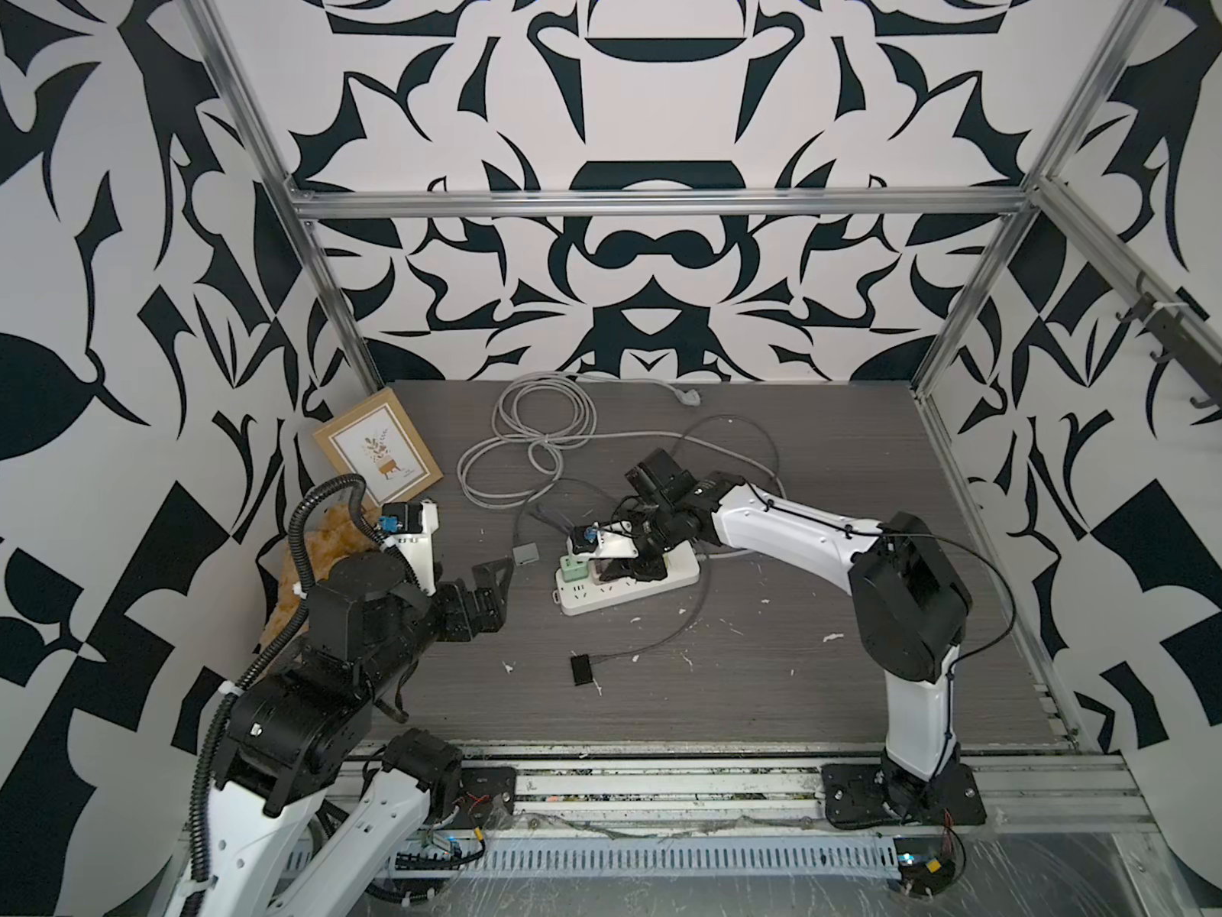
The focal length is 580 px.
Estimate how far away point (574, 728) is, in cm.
81.7
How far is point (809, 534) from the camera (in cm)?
56.9
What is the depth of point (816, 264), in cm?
106.0
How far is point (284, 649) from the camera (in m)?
0.459
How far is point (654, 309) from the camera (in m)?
1.125
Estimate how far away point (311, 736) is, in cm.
40.6
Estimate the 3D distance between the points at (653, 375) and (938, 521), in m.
0.792
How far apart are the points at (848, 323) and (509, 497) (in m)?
0.758
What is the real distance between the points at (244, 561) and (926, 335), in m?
1.286
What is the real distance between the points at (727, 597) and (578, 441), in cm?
40.7
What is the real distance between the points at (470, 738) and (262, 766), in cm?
43.8
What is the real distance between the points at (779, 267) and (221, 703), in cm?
100.8
